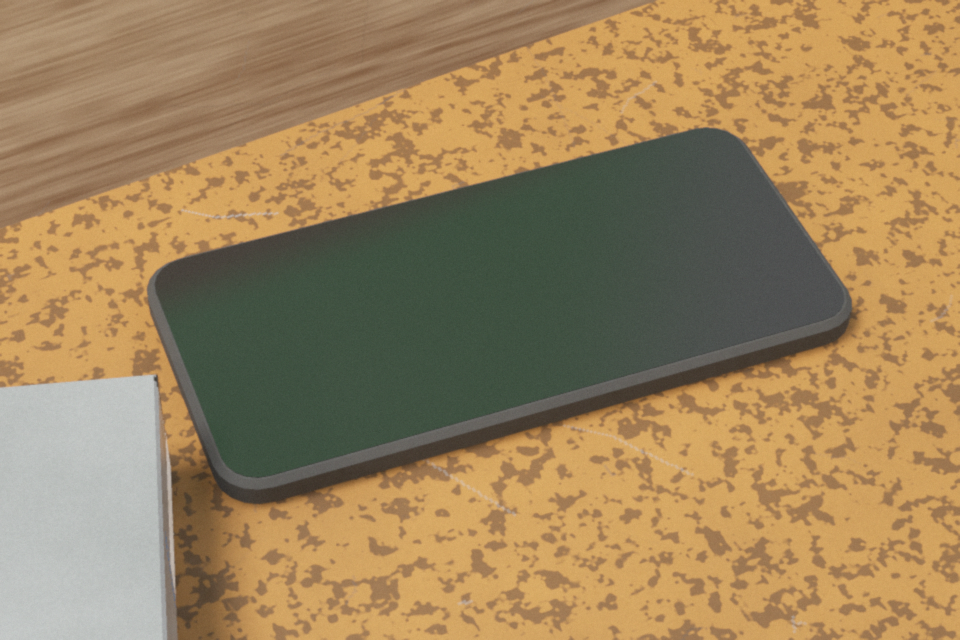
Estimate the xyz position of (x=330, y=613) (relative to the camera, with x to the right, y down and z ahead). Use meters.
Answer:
(-0.031, 0.061, 0.457)

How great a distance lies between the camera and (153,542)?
16.86 inches

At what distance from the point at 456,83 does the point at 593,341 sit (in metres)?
0.10

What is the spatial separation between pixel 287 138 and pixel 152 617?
0.18 metres

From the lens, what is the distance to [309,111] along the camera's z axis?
72.6 centimetres

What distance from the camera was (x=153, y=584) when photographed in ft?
1.38

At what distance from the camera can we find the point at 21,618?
16.35 inches

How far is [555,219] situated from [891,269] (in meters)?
0.08

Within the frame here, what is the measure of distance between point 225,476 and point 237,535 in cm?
1.3

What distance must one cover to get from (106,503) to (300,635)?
5.0 centimetres

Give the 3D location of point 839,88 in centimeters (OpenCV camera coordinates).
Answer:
(9.4, -6.1, 57.6)

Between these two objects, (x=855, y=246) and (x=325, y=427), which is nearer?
(x=325, y=427)

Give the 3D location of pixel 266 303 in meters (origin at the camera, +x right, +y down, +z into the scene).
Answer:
(-0.049, -0.004, 0.507)

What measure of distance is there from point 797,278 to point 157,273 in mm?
150

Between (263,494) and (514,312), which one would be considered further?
(514,312)

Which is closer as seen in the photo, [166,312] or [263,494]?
[263,494]

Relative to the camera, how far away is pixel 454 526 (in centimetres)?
47.3

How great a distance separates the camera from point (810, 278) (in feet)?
1.69

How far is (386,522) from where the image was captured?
0.47 meters

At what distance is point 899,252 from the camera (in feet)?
1.75

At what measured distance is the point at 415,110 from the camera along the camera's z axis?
56.7 cm
